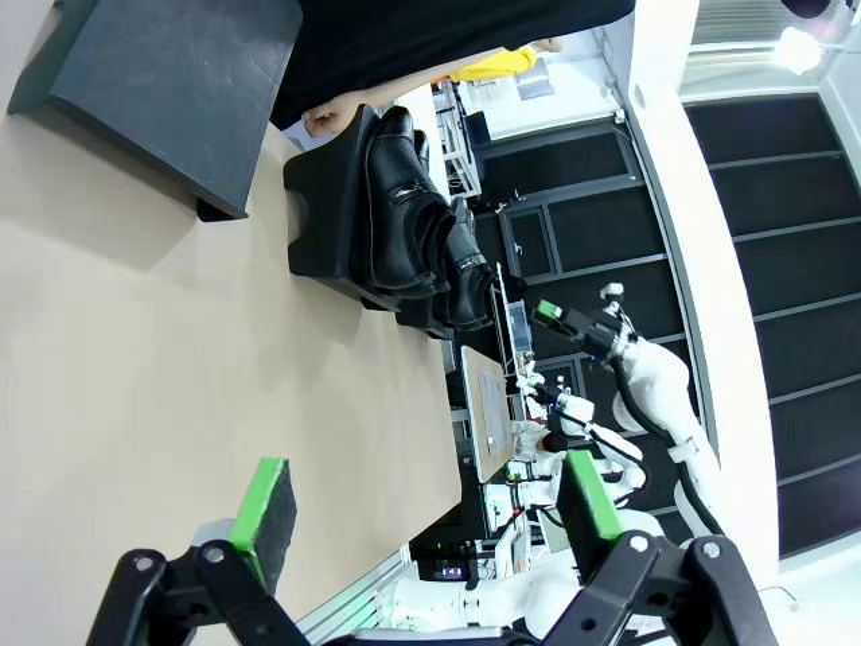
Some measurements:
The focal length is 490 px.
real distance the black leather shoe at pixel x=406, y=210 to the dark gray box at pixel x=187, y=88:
32cm.
